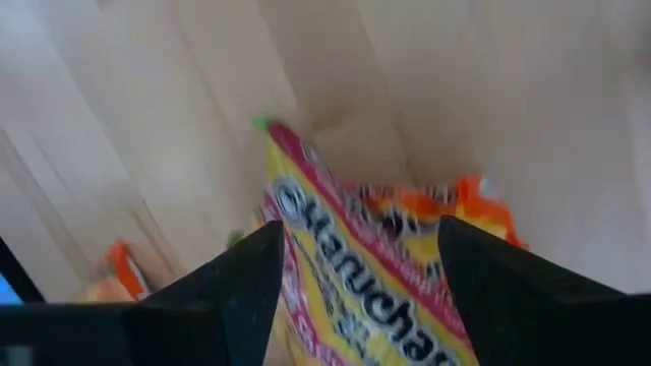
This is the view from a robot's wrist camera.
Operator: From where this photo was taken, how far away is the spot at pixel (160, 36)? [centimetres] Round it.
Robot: 19
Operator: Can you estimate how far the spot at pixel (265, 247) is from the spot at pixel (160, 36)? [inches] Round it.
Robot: 7
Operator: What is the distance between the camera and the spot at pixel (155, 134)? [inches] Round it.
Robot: 8
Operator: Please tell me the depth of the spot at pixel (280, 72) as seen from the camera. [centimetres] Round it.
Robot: 18
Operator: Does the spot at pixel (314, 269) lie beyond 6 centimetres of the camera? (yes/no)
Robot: yes
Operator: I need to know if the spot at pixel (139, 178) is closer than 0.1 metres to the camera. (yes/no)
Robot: no
